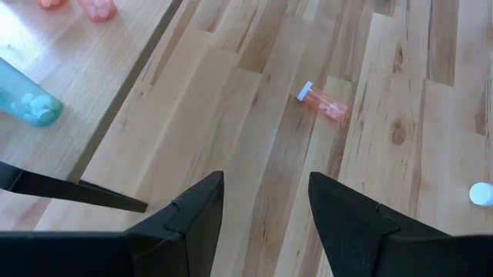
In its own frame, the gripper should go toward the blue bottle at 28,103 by 14.4 cm to the left and 2.5 cm up.
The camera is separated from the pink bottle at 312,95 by 32.7 cm.
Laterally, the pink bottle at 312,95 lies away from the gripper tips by 7.3 cm to the right.
